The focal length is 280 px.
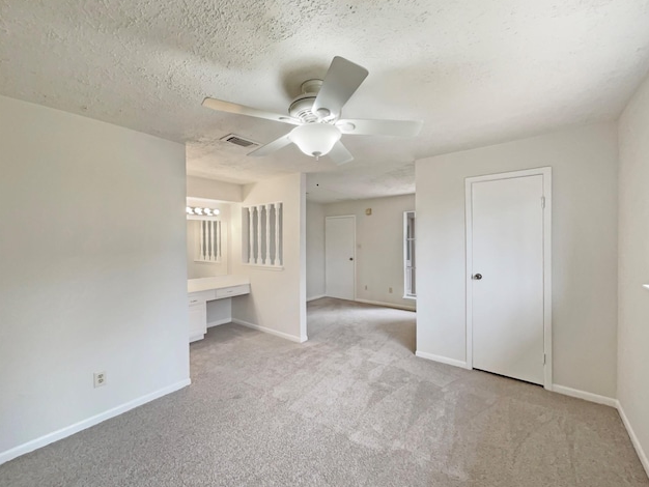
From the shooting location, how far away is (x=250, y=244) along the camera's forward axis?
4.47 metres

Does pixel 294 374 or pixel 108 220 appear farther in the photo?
pixel 294 374

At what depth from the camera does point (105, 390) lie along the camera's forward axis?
2.18m

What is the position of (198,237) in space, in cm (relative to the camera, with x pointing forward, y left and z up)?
(463, 205, 9)

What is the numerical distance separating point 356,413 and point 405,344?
164cm

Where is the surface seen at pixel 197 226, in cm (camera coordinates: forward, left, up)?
(459, 205, 28)

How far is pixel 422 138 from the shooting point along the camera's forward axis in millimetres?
2494

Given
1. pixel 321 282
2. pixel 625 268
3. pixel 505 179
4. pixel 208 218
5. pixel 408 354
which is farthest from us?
pixel 321 282

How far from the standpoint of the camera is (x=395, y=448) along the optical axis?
1824mm

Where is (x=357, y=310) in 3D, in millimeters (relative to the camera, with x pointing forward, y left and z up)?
(5479, -636, -1295)

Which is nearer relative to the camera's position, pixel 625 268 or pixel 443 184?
pixel 625 268

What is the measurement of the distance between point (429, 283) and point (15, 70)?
352 cm

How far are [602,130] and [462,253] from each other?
1444mm

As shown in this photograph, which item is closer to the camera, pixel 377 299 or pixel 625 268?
pixel 625 268

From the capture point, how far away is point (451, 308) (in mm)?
2997

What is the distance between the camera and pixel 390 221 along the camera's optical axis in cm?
585

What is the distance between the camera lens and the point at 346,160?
2009 mm

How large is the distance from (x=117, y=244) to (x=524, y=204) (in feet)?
11.4

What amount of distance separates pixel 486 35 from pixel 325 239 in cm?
572

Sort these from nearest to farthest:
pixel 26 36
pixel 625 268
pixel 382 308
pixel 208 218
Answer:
pixel 26 36 → pixel 625 268 → pixel 208 218 → pixel 382 308

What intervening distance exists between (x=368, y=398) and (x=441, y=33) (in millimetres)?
2526

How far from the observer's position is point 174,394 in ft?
8.22

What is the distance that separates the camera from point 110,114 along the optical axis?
2023mm
